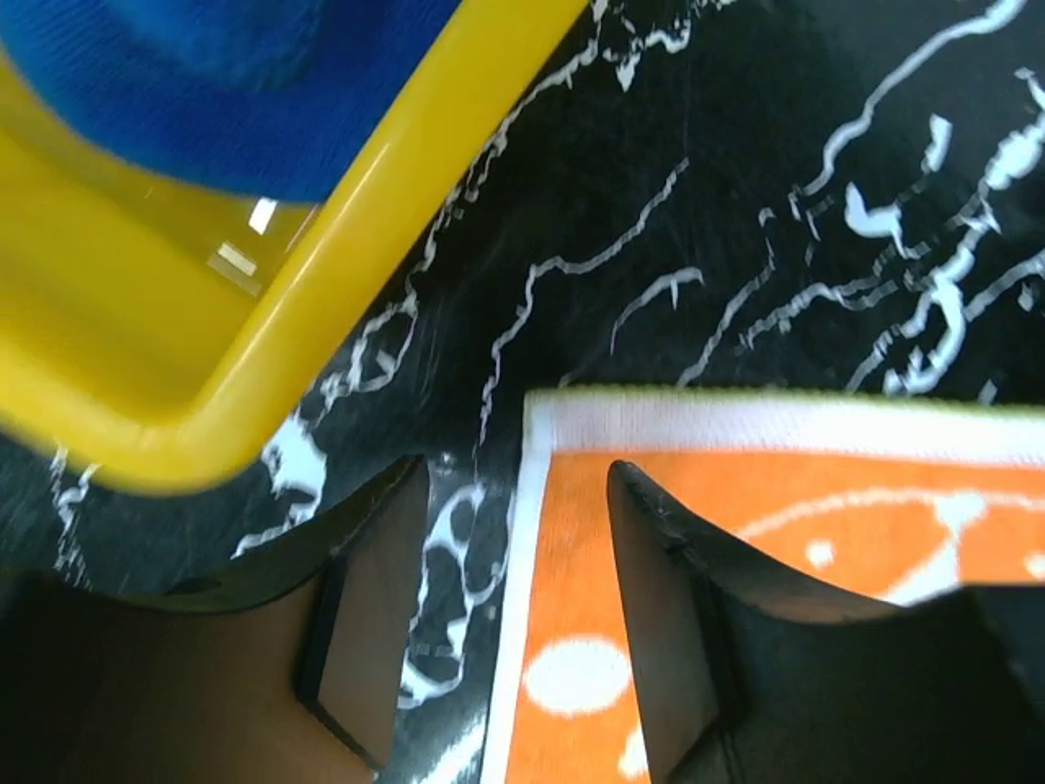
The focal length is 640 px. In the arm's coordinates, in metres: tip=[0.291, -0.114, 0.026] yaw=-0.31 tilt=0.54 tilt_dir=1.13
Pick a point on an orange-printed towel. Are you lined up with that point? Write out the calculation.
Orange-printed towel: at (902, 502)
Going straight down, the gripper lands at: (512, 453)
Error right in the image: about 0.106 m
Error up in the image: about -0.014 m
Image right, in the arm's axes = (cos(yaw), sin(yaw)) = (cos(-0.31), sin(-0.31)) = (0.952, -0.305)
Image up, in the arm's axes = (-sin(yaw), cos(yaw)) = (0.305, 0.952)
Move = error right * image right + error up * image up = 0.106 * (0.952, -0.305) + (-0.014) * (0.305, 0.952) = (0.097, -0.046) m
New position = tip + move = (0.291, -0.114) + (0.097, -0.046) = (0.388, -0.160) m
Distance to move = sqrt(0.097^2 + (-0.046)^2) = 0.107 m
Lined up (within 0.02 m)? 0.107 >= 0.02, so no
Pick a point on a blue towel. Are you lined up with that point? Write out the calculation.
Blue towel: at (139, 93)
Going straight down, the gripper lands at: (512, 453)
Error right in the image: about -0.068 m
Error up in the image: about 0.080 m
Image right, in the arm's axes = (cos(yaw), sin(yaw)) = (cos(-0.31), sin(-0.31)) = (0.952, -0.305)
Image up, in the arm's axes = (-sin(yaw), cos(yaw)) = (0.305, 0.952)
Move = error right * image right + error up * image up = -0.068 * (0.952, -0.305) + 0.080 * (0.305, 0.952) = (-0.040, 0.097) m
New position = tip + move = (0.291, -0.114) + (-0.040, 0.097) = (0.251, -0.017) m
Distance to move = sqrt((-0.040)^2 + 0.097^2) = 0.105 m
Lined up (within 0.02 m)? 0.105 >= 0.02, so no
